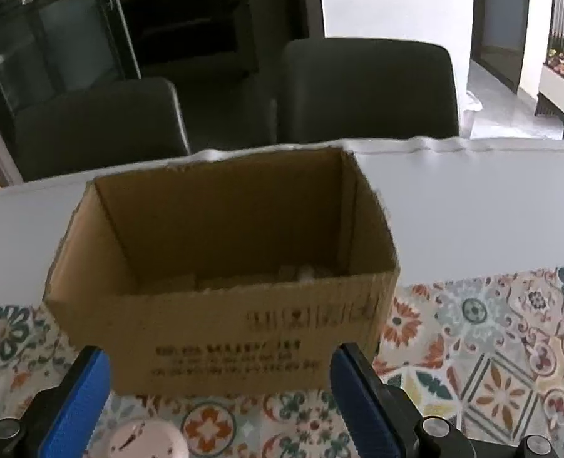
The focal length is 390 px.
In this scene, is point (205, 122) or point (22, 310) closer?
point (22, 310)

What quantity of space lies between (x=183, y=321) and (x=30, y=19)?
5.206ft

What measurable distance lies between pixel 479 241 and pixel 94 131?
2.105 feet

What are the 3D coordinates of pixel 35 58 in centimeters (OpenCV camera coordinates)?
(-100.0, -74.8, 126.5)

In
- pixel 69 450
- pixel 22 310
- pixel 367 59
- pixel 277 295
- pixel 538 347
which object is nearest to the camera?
pixel 69 450

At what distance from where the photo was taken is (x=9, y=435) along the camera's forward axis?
6.0 cm

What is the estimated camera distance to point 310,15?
1.18 meters

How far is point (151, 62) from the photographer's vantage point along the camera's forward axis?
2377 mm

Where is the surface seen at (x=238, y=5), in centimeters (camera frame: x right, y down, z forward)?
(-14.2, -90.3, 136.6)

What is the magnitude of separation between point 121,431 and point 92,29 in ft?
4.86

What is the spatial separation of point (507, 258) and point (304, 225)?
0.860 feet

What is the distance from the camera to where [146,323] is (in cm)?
22.8

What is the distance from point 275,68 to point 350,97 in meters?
0.93

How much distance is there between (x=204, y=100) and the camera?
2362 mm

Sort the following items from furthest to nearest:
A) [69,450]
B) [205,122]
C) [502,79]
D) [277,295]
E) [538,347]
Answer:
[502,79] → [205,122] → [538,347] → [277,295] → [69,450]

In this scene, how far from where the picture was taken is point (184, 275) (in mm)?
407

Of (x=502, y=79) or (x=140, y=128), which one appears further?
(x=502, y=79)

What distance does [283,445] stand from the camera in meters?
0.28

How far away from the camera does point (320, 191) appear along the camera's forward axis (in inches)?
13.62

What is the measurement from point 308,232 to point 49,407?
1.051ft

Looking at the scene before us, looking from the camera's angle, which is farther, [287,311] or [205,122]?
[205,122]

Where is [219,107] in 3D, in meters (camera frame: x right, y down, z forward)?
(-0.363, -0.739, 2.245)

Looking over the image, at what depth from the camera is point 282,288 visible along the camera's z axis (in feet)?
0.70
